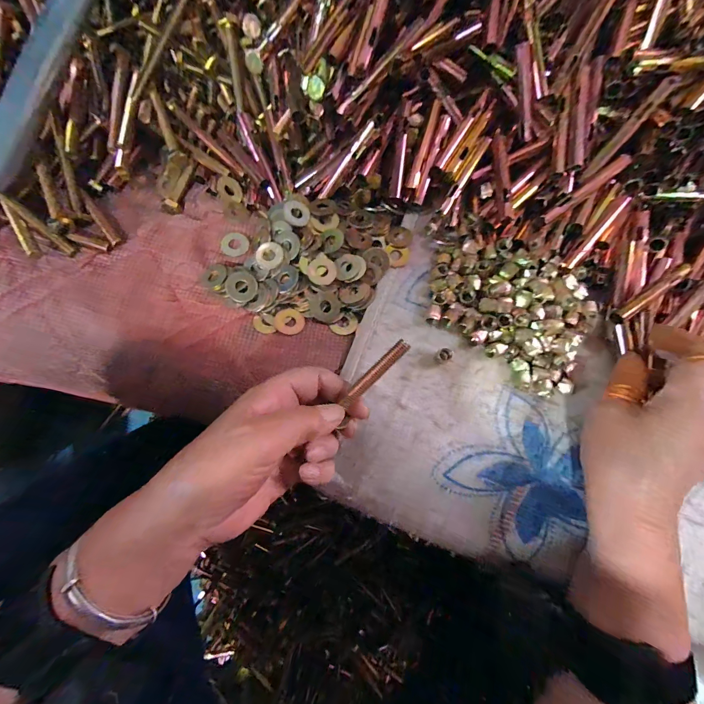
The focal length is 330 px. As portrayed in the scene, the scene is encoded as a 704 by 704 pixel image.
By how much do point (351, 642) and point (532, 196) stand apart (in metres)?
0.695

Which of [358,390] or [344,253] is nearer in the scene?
[358,390]

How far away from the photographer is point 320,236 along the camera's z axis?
0.947ft

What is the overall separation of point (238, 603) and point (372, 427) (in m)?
0.553

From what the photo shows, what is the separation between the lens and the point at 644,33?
10.79 inches

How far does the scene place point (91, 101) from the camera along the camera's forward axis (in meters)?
0.296

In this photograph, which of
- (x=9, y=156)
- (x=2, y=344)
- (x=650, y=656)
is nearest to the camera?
(x=650, y=656)

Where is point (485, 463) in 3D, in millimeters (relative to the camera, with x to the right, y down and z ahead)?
(100, 83, 245)

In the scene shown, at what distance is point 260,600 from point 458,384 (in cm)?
57.9

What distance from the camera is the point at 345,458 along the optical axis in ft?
0.839

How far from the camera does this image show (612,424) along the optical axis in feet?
0.698

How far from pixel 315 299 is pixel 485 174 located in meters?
0.196

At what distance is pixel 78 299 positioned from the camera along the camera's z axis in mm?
268

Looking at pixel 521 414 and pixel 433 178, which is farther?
pixel 433 178

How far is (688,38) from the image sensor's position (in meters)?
0.263

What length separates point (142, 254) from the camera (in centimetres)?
28.7

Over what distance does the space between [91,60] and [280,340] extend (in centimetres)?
31.4

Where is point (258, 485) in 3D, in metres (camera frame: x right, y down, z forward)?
(-0.051, 0.072, 0.178)

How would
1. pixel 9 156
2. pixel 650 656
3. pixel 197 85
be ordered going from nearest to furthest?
pixel 650 656
pixel 9 156
pixel 197 85

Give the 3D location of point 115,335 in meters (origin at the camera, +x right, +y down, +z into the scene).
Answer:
(-0.198, -0.014, 0.274)

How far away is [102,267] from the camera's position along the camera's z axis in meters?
0.278

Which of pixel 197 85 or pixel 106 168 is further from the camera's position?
pixel 197 85

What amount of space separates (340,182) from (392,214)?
0.055 metres
